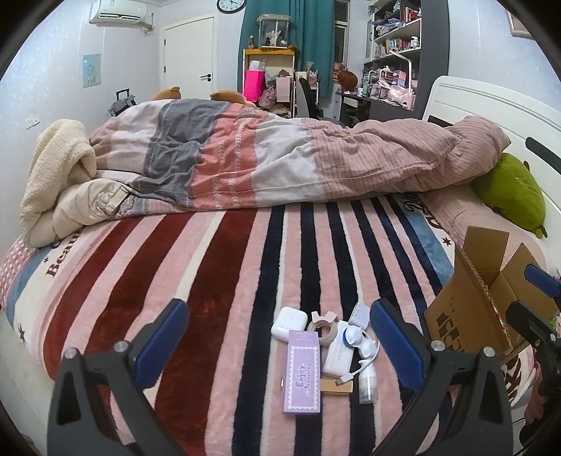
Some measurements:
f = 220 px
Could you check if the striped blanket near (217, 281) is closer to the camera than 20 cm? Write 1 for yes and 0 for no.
0

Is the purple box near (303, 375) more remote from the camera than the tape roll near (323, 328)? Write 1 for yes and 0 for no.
0

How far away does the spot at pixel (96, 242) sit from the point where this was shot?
37.4 cm

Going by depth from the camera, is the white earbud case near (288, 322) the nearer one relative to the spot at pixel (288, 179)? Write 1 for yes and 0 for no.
1

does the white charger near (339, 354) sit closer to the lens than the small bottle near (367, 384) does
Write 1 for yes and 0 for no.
0

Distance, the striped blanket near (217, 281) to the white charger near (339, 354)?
21.9 cm

